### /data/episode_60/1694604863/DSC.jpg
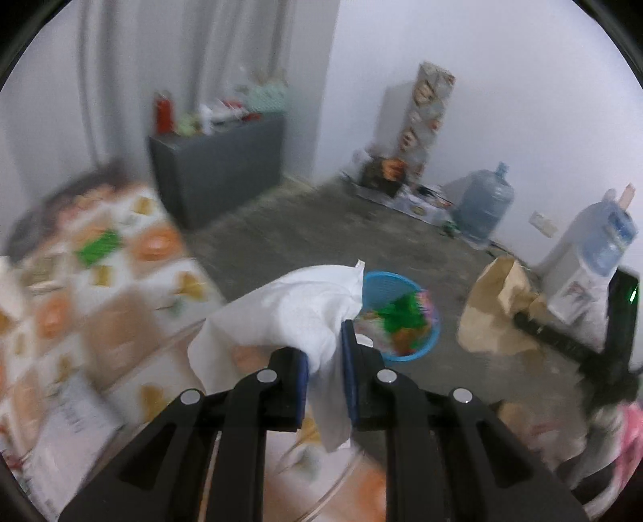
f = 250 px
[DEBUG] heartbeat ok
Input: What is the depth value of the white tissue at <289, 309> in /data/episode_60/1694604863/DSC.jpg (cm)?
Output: approximately 11.1 cm
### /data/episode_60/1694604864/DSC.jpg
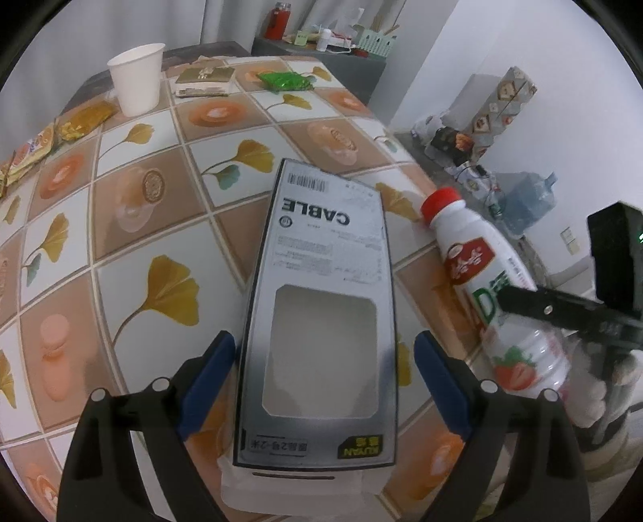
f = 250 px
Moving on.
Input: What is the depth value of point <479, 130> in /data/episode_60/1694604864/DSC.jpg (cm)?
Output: approximately 104.4 cm
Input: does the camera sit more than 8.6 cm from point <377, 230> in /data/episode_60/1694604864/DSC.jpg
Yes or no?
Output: yes
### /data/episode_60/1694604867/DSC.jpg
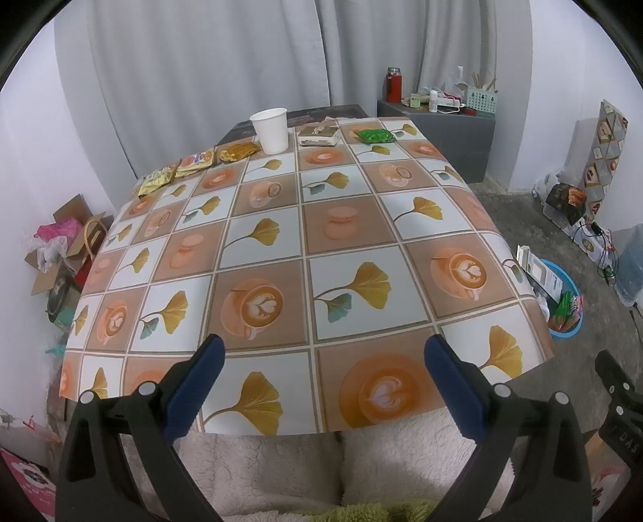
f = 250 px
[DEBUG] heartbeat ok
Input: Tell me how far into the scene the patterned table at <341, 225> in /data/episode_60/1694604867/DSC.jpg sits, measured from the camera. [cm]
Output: approximately 27.3 cm
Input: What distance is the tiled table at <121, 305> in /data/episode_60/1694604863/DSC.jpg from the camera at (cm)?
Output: approximately 20.5 cm
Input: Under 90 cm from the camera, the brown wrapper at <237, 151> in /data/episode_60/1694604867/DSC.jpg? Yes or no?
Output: yes
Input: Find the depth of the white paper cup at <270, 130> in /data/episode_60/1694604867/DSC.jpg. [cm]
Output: approximately 40.5 cm
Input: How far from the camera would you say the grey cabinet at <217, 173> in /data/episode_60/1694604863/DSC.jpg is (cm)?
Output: approximately 86.0 cm
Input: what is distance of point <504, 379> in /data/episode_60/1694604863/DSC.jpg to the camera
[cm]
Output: approximately 68.7 cm
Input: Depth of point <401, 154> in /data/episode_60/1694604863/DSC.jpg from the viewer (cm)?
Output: approximately 120.1 cm
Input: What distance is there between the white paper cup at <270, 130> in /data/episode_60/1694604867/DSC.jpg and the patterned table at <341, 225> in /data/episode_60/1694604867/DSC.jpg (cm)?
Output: approximately 27.5 cm
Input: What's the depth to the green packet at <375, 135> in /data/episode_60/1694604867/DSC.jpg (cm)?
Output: approximately 41.8 cm
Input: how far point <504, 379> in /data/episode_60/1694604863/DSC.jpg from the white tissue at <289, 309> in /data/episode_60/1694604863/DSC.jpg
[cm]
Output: approximately 100.7 cm
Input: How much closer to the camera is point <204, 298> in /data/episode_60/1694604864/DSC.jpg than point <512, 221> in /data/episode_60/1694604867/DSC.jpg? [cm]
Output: 77.1 cm
